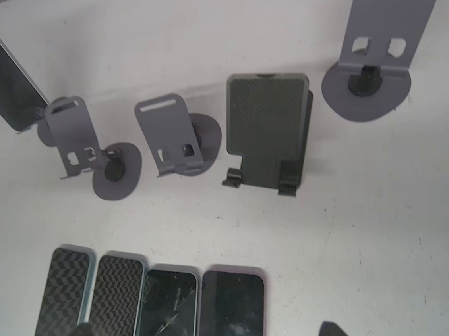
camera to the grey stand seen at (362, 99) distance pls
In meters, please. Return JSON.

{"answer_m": 0.291}

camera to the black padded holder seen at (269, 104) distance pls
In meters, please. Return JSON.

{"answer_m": 0.224}

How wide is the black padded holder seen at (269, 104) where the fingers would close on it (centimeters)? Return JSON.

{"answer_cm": 6.9}

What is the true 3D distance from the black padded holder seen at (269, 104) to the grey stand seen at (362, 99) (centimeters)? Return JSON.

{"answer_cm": 13.8}

